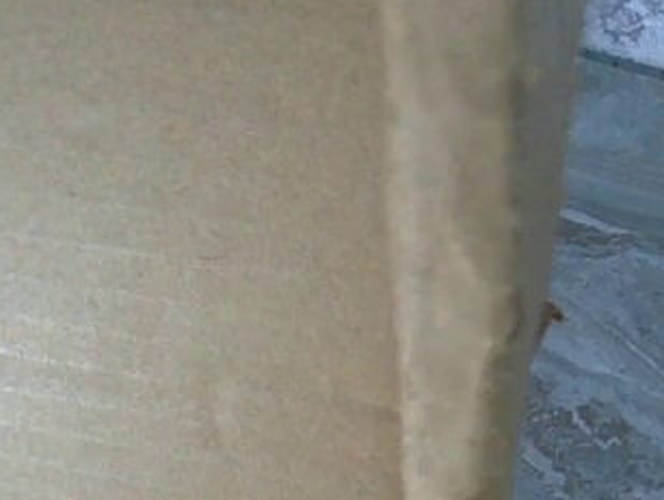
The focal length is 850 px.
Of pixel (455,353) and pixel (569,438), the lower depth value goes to pixel (455,353).
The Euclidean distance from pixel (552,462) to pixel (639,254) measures 12 cm.
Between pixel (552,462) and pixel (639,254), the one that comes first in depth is pixel (552,462).
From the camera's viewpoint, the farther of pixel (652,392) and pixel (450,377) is pixel (652,392).
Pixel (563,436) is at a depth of 35 cm.
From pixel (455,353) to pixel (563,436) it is 31 cm.
